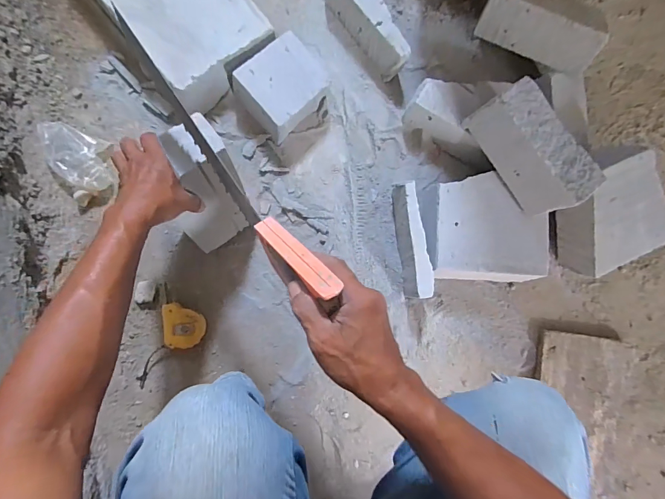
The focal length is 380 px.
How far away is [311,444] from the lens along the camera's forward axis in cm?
67.3

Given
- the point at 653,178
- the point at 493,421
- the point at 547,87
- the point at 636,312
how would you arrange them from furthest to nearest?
the point at 636,312 > the point at 547,87 > the point at 653,178 > the point at 493,421

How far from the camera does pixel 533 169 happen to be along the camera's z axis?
0.601 meters

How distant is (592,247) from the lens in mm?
673

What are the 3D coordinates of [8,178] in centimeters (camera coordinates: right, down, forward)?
(-46.3, -10.1, 51.6)

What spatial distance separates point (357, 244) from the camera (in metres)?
0.700

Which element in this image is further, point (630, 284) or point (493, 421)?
point (630, 284)

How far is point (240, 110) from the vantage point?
0.691 meters

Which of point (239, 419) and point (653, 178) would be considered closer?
point (239, 419)

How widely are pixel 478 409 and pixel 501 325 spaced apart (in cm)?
36.4

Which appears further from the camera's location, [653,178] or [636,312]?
[636,312]

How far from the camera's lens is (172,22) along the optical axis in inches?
23.97

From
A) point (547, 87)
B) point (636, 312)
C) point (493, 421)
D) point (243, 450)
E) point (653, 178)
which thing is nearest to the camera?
point (243, 450)

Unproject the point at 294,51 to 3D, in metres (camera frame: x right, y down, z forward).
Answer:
(-0.066, -0.332, 0.634)

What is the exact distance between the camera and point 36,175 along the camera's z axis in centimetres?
59.0

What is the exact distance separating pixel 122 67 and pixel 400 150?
52.8 cm

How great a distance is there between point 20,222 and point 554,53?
0.883 meters

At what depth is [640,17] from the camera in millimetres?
827

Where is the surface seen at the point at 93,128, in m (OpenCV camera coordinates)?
(-0.426, -0.214, 0.652)

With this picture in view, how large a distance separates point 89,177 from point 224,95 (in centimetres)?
27.4

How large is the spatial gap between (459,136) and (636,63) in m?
0.433

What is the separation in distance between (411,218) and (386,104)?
0.788ft

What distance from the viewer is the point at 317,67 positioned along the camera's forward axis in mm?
645
